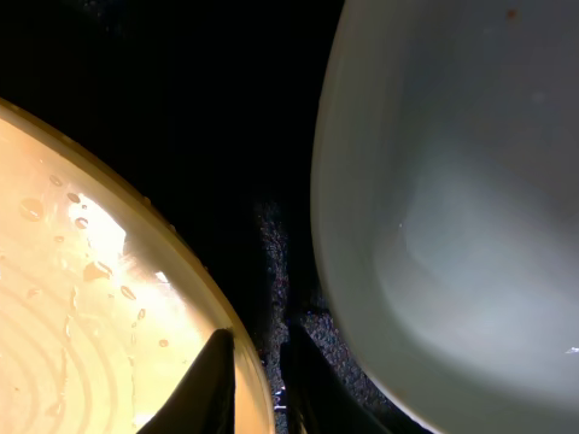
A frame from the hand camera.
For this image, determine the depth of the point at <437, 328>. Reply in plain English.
I'd say 10.3 cm.
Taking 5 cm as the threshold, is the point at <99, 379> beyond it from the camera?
yep
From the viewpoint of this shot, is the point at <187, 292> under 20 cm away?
yep
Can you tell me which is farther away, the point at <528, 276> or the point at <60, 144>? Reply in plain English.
That's the point at <528, 276>.
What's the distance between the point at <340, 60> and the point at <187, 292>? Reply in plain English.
About 6.2 cm.
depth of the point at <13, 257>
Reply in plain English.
Maybe 8.6 cm.
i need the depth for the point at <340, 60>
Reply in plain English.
7.8 cm, roughly.
